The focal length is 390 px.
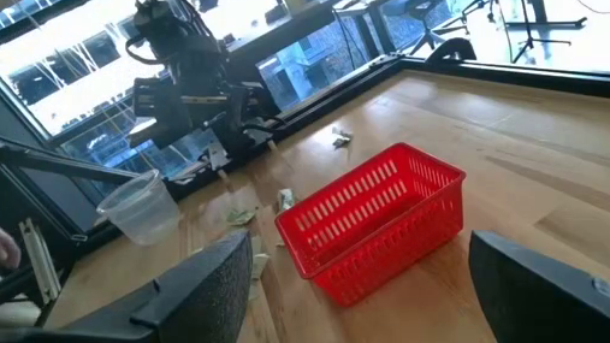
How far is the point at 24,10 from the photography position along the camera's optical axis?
2.57 metres

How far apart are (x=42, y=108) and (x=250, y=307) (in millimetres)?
2965

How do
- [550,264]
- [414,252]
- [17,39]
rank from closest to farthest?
[550,264] < [414,252] < [17,39]

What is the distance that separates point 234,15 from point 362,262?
2.09 m

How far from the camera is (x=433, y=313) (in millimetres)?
275

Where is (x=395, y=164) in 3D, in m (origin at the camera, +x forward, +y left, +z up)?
(0.395, -0.093, 0.007)

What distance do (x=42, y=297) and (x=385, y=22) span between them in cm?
245.3

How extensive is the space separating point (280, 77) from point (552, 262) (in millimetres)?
2616

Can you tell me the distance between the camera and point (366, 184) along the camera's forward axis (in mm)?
394

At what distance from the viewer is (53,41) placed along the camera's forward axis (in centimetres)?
264.9

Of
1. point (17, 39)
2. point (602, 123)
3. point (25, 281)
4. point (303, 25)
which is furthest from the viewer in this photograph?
point (17, 39)

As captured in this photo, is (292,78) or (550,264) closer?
(550,264)

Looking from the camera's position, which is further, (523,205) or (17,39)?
(17,39)

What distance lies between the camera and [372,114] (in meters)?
0.65

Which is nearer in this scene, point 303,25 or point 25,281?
point 25,281

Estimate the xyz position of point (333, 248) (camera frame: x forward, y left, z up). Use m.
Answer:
(0.393, -0.030, -0.078)

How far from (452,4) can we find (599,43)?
110.6cm

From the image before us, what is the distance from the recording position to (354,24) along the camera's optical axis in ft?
8.44

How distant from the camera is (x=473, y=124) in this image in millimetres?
470

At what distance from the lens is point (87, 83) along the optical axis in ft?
9.07

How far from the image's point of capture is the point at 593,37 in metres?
1.96

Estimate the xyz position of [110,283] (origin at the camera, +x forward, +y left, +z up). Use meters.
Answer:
(0.565, 0.277, -0.160)

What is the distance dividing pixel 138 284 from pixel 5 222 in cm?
29.8
